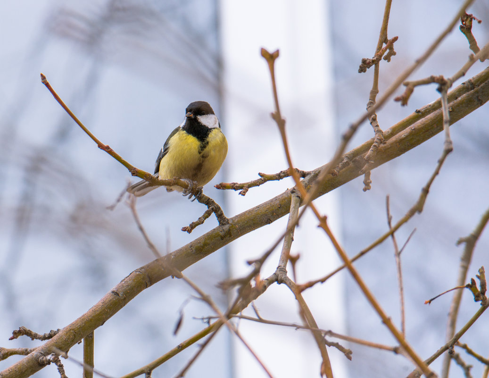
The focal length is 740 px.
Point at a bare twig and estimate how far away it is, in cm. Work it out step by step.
Pixel: (143, 173)
Edge pixels: (40, 78), (227, 223)
Apparent span = √((227 - 40)² + (223 - 78)²) = 237 px
True span ≈ 22.0 cm
Depth = focal length × true span / apparent span = 740 × 22.0 / 237 = 68.7 cm
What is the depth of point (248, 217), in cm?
73.4
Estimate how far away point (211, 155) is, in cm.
94.6
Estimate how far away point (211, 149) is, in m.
0.947
